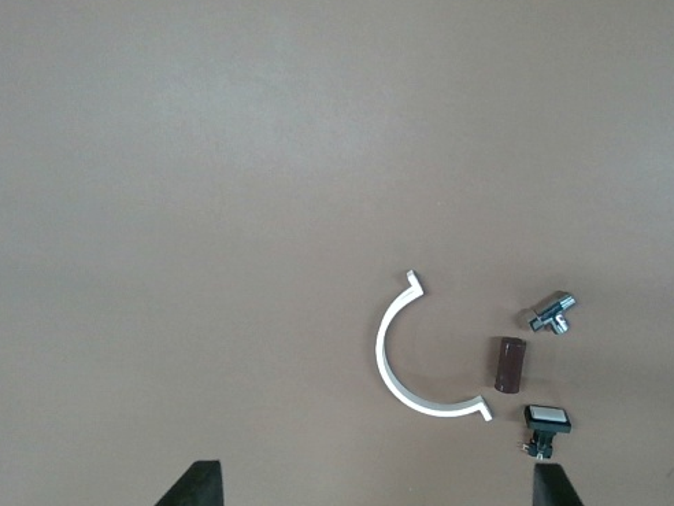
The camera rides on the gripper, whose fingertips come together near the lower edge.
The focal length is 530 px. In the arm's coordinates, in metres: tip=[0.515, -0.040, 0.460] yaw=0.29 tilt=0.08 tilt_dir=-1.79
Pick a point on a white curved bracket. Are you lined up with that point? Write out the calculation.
White curved bracket: pixel (414, 292)
Spot straight below the gripper: (417, 285)
Error right in the image ~ -0.004 m
Error up in the image ~ -0.008 m
Image right, in the arm's axes = (cos(yaw), sin(yaw)) = (cos(0.29), sin(0.29)) = (0.958, 0.286)
Image up, in the arm's axes = (-sin(yaw), cos(yaw)) = (-0.286, 0.958)
Move = error right * image right + error up * image up = -0.004 * (0.958, 0.286) + (-0.008) * (-0.286, 0.958) = (-0.002, -0.009) m
New position = tip + move = (0.515, -0.040) + (-0.002, -0.009) = (0.513, -0.049) m
Distance to move = sqrt((-0.002)**2 + (-0.009)**2) = 0.009 m
Lined up (within 0.02 m)? 0.009 < 0.02, so yes
